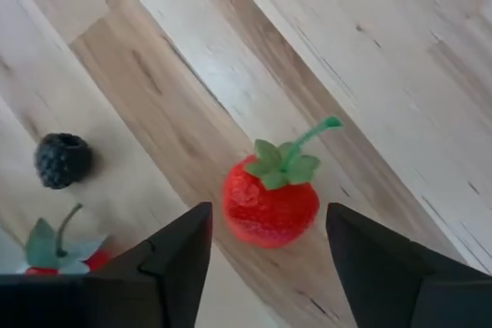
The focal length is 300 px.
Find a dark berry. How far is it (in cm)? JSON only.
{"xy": [63, 154], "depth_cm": 12.9}
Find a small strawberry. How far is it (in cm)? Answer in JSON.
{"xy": [270, 197], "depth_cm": 10.6}
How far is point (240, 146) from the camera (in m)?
0.144
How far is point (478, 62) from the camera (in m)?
0.137
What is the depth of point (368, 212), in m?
0.138
